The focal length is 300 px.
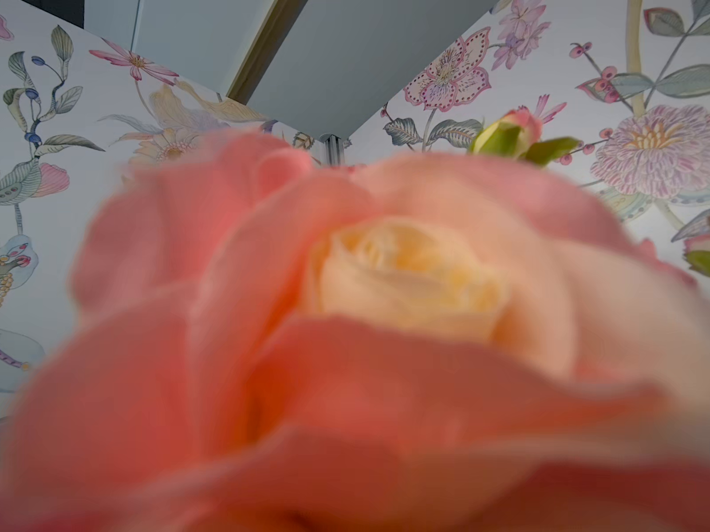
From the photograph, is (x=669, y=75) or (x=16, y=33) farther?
(x=16, y=33)

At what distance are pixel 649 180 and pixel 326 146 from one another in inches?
22.09

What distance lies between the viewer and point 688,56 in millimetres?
303

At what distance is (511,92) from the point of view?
0.430 metres

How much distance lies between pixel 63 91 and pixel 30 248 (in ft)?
0.694

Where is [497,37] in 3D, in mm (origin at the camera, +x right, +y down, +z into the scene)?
(219, -330, 455)

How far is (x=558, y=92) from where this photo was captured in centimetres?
38.6

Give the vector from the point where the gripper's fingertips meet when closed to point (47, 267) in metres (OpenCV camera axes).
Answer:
(-0.358, -0.046, 0.239)

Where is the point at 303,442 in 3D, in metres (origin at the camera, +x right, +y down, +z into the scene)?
(-0.011, 0.035, 0.065)

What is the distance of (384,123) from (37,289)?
23.39 inches

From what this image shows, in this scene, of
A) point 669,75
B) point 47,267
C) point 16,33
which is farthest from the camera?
point 16,33

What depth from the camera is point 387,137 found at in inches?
23.80

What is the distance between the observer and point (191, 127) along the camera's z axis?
0.491 m

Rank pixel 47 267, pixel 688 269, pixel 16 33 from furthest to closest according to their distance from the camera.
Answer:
pixel 16 33 > pixel 47 267 > pixel 688 269

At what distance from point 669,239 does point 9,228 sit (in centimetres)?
70.1

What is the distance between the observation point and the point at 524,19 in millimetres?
428

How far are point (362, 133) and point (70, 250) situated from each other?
1.795 feet

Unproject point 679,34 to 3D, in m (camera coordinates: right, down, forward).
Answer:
(0.333, -0.222, 0.309)

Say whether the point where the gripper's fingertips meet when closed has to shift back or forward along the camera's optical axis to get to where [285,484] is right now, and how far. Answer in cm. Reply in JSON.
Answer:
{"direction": "back", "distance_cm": 3.7}

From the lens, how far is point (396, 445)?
0.256 ft

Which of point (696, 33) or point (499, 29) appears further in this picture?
point (499, 29)

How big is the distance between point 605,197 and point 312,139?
21.32 inches

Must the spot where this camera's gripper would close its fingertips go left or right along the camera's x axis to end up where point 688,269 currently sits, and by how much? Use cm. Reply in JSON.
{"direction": "right", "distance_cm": 31.6}

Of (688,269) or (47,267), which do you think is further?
(47,267)

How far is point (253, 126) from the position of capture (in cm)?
57.6

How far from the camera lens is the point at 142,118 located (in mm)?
443

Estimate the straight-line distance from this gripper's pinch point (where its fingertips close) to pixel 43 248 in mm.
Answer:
442
